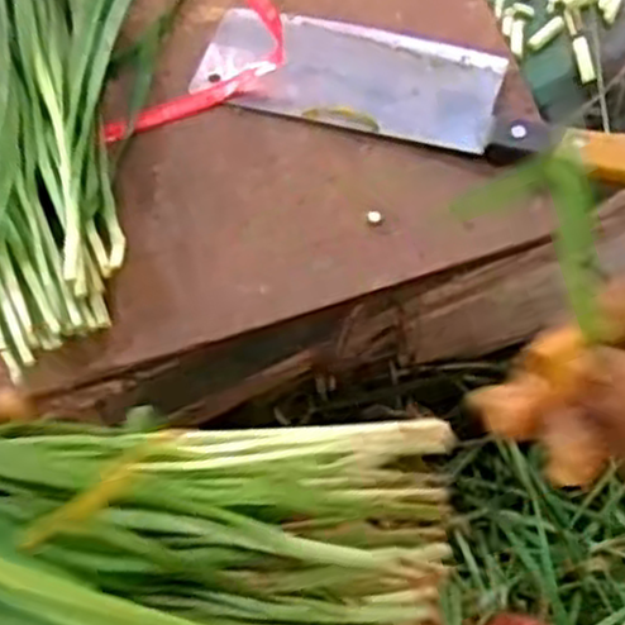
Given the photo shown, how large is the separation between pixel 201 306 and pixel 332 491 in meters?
0.21

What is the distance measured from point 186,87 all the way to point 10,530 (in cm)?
34.1

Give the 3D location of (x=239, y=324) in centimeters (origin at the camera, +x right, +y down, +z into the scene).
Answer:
(-3.7, 0.7, 51.2)

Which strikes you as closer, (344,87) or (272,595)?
(272,595)

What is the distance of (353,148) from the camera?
54.1 centimetres

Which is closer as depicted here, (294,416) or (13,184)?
(13,184)

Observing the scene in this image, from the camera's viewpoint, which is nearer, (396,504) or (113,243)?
(396,504)

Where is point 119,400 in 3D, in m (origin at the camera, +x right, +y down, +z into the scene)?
(-0.120, 0.056, 0.623)

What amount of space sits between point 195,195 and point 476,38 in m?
0.19

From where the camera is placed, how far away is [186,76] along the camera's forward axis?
58.1 centimetres

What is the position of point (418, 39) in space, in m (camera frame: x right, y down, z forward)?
(0.060, -0.154, 0.562)

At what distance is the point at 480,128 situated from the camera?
1.721ft

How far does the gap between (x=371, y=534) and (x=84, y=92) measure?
0.33 meters

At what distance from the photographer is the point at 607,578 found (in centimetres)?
62.6

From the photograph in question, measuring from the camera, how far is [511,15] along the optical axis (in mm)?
584

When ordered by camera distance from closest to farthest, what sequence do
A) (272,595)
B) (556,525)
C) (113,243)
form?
(272,595) → (113,243) → (556,525)

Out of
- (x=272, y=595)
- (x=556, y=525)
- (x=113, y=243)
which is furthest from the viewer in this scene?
(x=556, y=525)

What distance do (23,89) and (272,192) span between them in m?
0.14

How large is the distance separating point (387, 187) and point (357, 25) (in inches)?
4.29

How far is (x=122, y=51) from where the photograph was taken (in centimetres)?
59.1

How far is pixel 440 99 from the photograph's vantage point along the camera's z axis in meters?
0.54

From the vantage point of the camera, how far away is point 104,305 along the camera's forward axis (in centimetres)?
50.8

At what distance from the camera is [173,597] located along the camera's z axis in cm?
30.0
